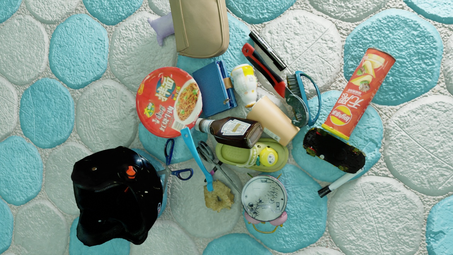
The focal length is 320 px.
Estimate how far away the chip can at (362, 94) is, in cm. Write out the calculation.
Opposite edges: (384, 51), (334, 134)
Actual size across the view ≈ 22.9 cm
Apparent size = √((384 − 334)² + (134 − 51)²) = 97 px
Depth = focal length × actual size ÷ apparent size = 320 × 22.9 ÷ 97 = 75.5 cm
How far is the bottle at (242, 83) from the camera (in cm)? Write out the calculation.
Opposite edges: (238, 65), (252, 106)
Actual size across the view ≈ 11.3 cm
Apparent size = √((252 − 238)² + (106 − 65)²) = 43 px
Depth = focal length × actual size ÷ apparent size = 320 × 11.3 ÷ 43 = 84.1 cm
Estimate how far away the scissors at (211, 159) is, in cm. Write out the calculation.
Opposite edges: (198, 143), (240, 194)
Actual size across the view ≈ 17.5 cm
Apparent size = √((240 − 198)² + (194 − 143)²) = 66 px
Depth = focal length × actual size ÷ apparent size = 320 × 17.5 ÷ 66 = 84.8 cm
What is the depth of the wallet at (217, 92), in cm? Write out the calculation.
Opposite edges: (209, 63), (221, 112)
Actual size across the view ≈ 13.5 cm
Apparent size = √((221 − 209)² + (112 − 63)²) = 50 px
Depth = focal length × actual size ÷ apparent size = 320 × 13.5 ÷ 50 = 86.4 cm
